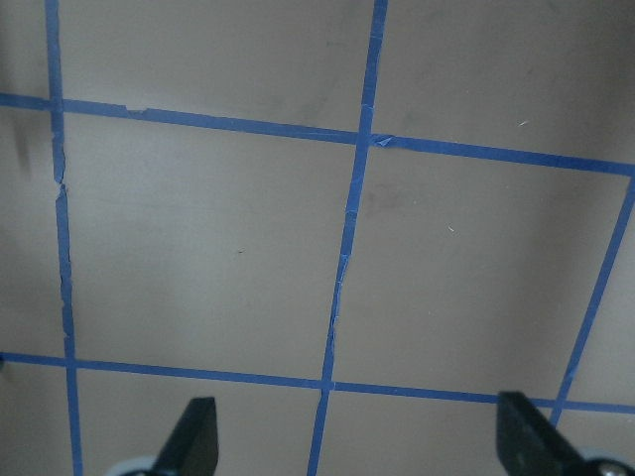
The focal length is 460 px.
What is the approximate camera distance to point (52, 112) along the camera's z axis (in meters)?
0.359

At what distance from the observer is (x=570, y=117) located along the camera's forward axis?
0.369 meters

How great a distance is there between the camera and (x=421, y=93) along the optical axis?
0.361m

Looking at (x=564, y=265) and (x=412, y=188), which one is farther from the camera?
(x=564, y=265)

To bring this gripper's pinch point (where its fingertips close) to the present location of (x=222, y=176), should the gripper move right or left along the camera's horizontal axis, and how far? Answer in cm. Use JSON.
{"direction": "left", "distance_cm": 9.1}

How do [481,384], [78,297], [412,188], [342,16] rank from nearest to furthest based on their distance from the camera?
[342,16]
[412,188]
[78,297]
[481,384]

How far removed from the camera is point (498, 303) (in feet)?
1.386

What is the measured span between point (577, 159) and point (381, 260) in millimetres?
182

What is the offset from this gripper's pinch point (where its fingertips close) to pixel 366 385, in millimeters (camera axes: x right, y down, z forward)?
(34, 84, 287)

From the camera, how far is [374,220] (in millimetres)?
394

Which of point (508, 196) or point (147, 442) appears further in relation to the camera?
point (147, 442)

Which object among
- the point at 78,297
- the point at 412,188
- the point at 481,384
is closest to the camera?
the point at 412,188

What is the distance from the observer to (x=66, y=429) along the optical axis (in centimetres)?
45.7

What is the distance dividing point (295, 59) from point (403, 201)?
0.143m

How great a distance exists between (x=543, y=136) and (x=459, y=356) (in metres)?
0.212

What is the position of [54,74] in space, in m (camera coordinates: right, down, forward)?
(-0.202, -0.126, 0.351)

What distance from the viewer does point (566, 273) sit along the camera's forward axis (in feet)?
1.358

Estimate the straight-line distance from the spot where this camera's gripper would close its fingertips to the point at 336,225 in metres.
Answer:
0.244

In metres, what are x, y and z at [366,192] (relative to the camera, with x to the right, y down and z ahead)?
(0.040, -0.039, 0.386)

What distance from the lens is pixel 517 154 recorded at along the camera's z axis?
378 millimetres

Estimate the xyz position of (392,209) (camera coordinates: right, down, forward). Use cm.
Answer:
(6.2, -2.5, 39.1)

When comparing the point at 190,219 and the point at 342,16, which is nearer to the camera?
the point at 342,16

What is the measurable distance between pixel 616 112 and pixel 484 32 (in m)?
0.128

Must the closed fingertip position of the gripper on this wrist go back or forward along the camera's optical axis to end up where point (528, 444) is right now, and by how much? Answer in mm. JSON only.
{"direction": "back", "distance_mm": 38}

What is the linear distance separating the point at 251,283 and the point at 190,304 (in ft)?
0.197

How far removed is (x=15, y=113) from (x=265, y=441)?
0.371m

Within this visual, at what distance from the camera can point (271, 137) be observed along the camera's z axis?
0.370m
